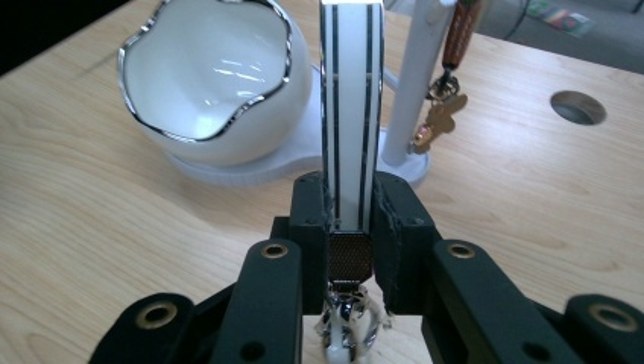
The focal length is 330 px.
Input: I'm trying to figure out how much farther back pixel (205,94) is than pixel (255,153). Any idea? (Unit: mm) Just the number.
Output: 52
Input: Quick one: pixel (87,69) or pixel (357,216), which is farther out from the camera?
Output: pixel (87,69)
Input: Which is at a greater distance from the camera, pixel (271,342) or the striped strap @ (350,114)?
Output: striped strap @ (350,114)
